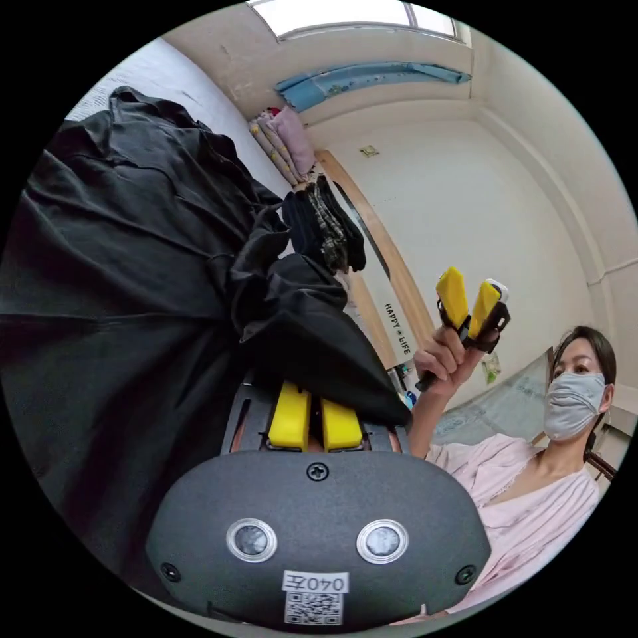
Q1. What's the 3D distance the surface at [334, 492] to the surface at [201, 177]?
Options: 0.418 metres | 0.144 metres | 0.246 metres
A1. 0.418 metres

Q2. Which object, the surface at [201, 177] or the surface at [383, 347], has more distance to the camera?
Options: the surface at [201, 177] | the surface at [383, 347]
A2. the surface at [383, 347]

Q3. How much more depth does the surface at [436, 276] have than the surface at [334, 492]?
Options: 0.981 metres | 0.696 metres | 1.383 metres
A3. 1.383 metres

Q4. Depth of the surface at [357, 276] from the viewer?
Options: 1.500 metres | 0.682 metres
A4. 1.500 metres

